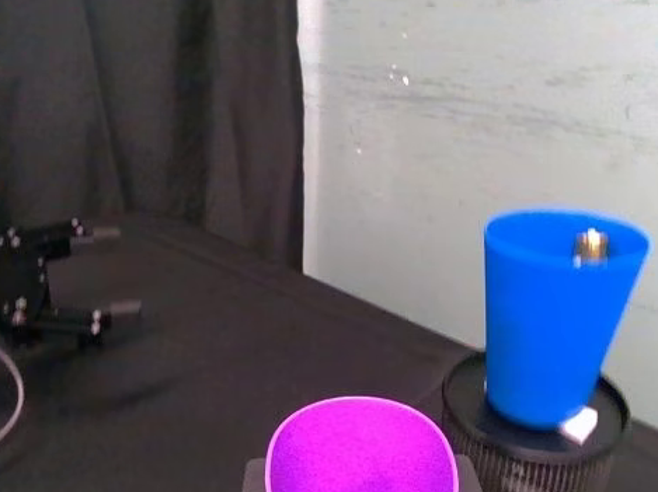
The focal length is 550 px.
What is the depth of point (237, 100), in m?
0.874
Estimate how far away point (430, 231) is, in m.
0.849
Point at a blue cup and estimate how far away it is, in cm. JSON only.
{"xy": [553, 306], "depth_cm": 20.6}
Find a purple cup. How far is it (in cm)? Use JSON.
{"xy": [361, 467], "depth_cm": 17.0}
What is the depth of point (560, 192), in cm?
68.4
